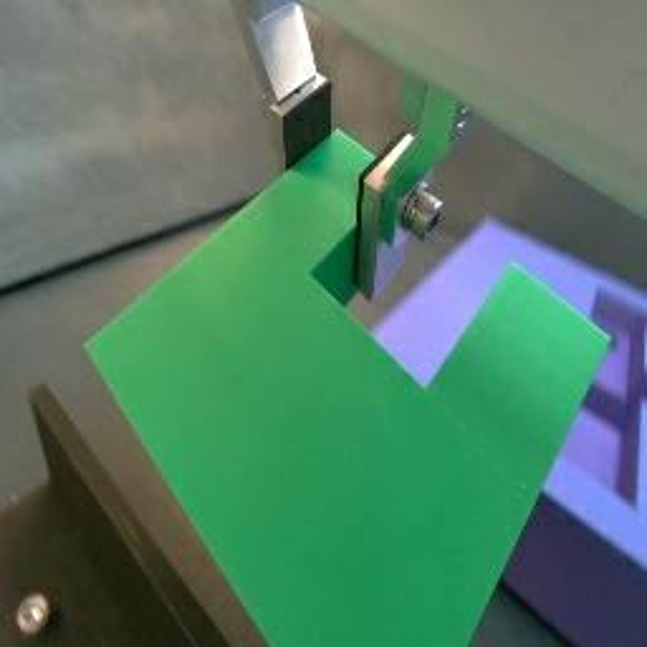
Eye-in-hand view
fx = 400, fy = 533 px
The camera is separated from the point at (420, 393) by 4 inches.
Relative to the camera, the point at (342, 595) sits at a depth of 3 inches.
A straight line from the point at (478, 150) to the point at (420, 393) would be 16 inches long.
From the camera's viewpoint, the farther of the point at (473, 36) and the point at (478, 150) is the point at (478, 150).
